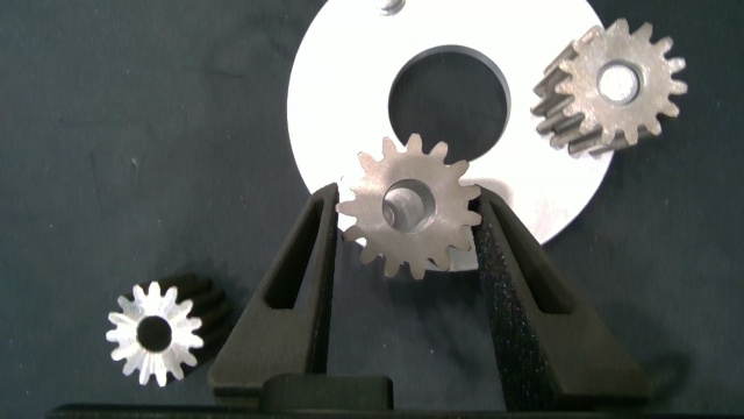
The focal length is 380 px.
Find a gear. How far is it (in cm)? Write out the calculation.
Position in the image: (608, 85)
Opposite edges: (590, 31), (627, 146)
Apparent size = sqrt((627 - 590)^2 + (146 - 31)^2) = 121 px
Real size: about 4.1 cm
Distance from the camera = focal length * real size / apparent size = 380 * 4.1 / 121 = 12.9 cm
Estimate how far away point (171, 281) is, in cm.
15.9
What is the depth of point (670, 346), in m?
0.160
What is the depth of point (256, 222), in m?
0.172
